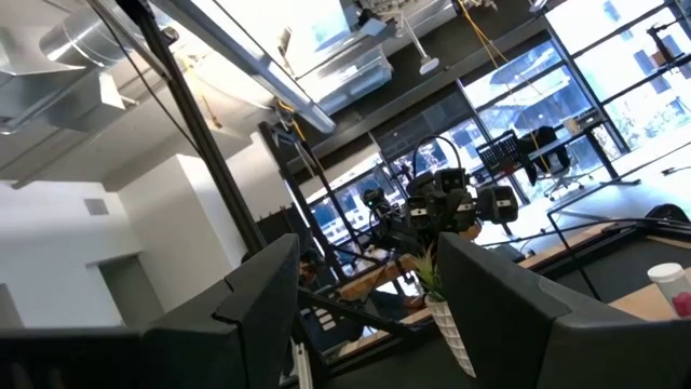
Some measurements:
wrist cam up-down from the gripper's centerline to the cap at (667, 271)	down 14 centimeters
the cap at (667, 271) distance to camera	35 centimeters
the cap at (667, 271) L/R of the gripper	right
